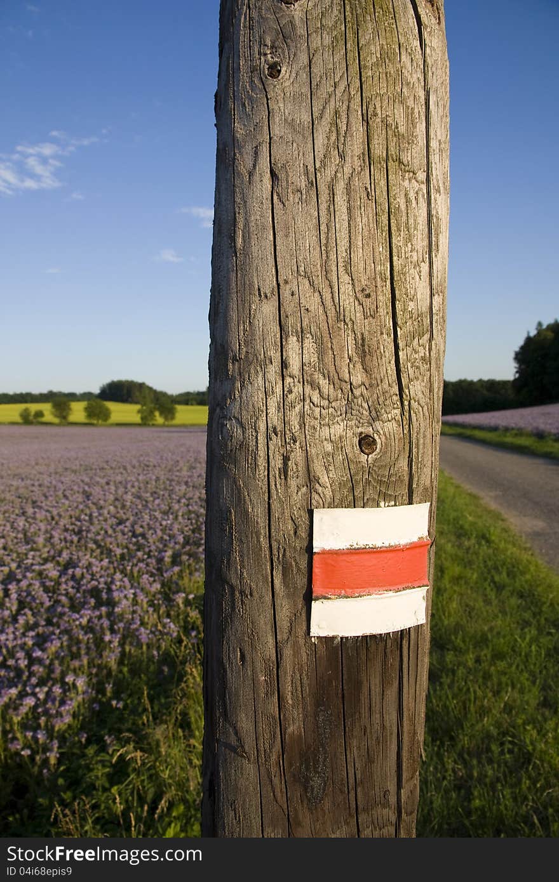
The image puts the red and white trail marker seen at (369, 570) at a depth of 50 centimeters.
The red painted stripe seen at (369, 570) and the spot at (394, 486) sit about 8 centimeters from each other.
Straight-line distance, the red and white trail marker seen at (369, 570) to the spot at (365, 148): 34 centimeters.
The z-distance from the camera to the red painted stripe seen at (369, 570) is 50 centimeters.
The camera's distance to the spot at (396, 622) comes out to 53 centimeters.
